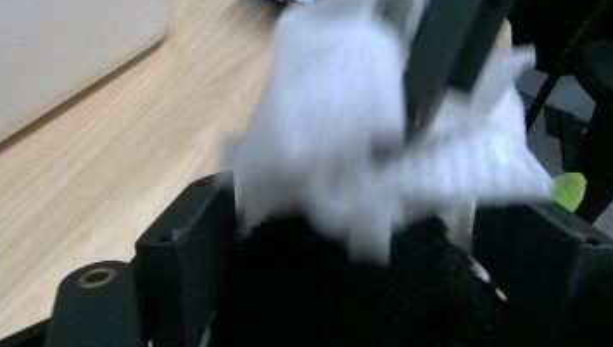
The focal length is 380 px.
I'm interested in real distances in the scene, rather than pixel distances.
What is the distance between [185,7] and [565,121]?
4.761 feet

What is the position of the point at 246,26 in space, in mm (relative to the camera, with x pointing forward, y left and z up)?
(362, 57, 141)

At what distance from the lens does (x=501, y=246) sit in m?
0.079

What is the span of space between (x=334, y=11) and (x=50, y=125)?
270 mm

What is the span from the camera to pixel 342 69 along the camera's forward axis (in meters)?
0.058

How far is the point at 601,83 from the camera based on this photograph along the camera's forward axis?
32.4 centimetres

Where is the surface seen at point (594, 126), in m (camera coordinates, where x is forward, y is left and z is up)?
(0.385, -0.309, 0.050)

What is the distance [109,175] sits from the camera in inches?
9.66

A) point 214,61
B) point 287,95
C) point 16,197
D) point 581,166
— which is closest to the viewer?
point 287,95

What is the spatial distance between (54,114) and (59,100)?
14 mm

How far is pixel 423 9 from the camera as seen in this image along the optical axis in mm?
66

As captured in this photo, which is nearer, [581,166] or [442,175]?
[442,175]

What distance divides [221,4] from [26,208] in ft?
0.844

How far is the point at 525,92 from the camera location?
139.3 centimetres

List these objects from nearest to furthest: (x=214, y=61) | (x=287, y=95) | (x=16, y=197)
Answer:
(x=287, y=95)
(x=16, y=197)
(x=214, y=61)

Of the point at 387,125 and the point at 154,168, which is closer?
the point at 387,125

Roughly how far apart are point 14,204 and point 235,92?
0.533 ft

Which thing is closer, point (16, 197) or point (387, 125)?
point (387, 125)

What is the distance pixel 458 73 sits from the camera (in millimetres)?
71

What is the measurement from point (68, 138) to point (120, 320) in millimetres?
246

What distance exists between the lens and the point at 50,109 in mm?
260

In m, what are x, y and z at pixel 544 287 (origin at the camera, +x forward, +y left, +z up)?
(0.066, -0.043, -0.021)

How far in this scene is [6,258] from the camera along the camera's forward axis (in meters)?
0.207
